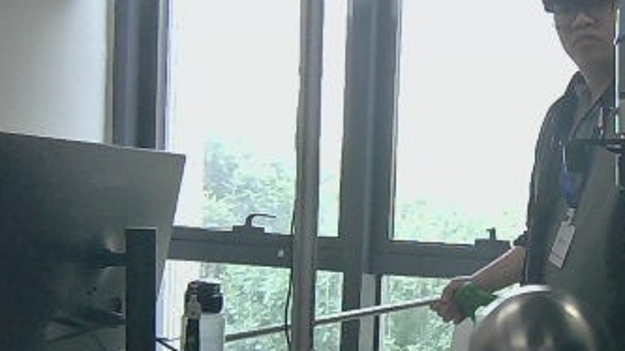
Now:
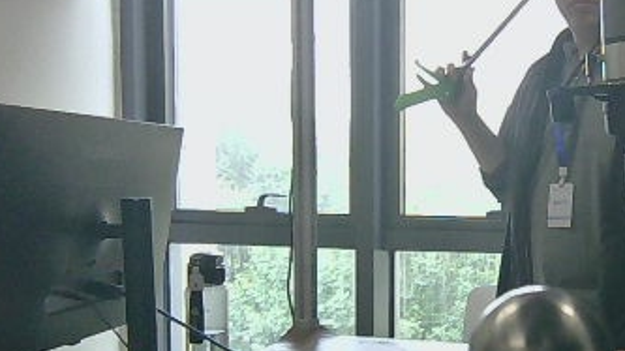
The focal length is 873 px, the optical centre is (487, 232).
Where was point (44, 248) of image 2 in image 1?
[47, 276]
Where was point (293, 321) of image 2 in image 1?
out of view
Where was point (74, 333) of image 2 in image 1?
out of view
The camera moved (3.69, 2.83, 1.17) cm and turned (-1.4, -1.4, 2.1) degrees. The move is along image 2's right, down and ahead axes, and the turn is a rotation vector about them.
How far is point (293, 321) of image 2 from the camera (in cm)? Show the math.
Match in image 1: out of view, so can't triangulate
Depth ~ 150.7 cm
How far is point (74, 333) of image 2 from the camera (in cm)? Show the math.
Match in image 1: out of view, so can't triangulate
Depth ~ 125.1 cm
